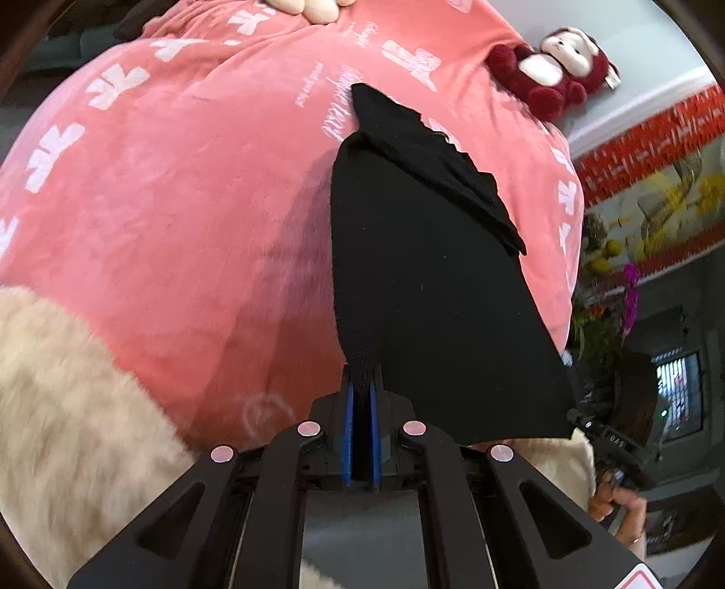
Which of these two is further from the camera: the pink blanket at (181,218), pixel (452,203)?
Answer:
Pixel (452,203).
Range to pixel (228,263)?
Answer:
About 20.9 centimeters.
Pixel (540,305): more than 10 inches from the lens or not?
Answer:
Yes.
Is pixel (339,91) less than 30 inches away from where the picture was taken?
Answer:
Yes.
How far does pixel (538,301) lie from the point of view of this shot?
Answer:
About 55.6 centimeters.
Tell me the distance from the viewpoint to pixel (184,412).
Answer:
About 16.6 centimeters.
